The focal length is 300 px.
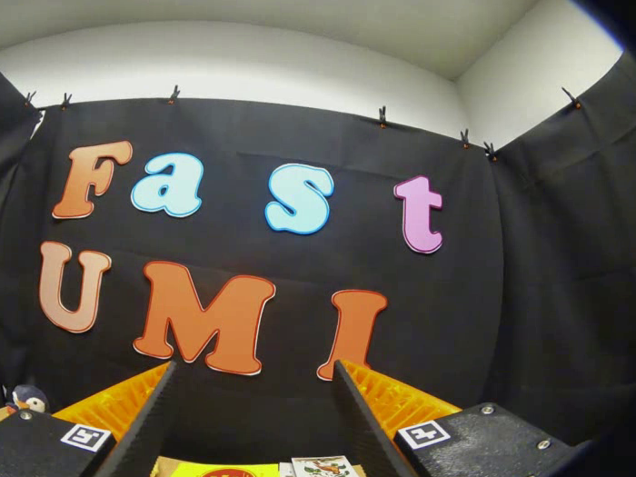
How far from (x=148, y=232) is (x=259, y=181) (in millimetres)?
394

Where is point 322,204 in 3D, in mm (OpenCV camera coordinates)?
(18, -120, 926)

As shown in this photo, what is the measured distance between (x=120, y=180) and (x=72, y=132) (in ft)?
1.491

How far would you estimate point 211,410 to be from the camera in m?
0.680

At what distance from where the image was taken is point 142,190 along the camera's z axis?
833mm

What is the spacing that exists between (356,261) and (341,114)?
0.657 meters

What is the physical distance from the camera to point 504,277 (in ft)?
3.272

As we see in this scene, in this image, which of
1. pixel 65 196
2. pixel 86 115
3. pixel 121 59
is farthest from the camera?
pixel 121 59

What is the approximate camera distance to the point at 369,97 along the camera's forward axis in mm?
1513

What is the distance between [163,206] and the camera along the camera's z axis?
32.70 inches

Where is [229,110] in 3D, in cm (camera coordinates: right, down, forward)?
(-31.4, -56.3, 100.0)

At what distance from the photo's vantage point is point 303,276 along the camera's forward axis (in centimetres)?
84.6

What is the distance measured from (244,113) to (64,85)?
3.895ft

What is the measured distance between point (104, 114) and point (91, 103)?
0.158 metres

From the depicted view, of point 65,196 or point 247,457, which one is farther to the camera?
point 65,196

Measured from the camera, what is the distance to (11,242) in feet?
2.193

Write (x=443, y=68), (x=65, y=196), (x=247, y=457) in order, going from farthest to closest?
(x=443, y=68) → (x=65, y=196) → (x=247, y=457)

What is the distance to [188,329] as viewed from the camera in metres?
0.735

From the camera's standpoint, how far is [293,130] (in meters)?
1.011

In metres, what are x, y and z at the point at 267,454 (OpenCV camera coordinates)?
(-0.108, 0.747, 0.662)

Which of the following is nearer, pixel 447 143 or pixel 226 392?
pixel 226 392

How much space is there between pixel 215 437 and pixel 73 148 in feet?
4.332
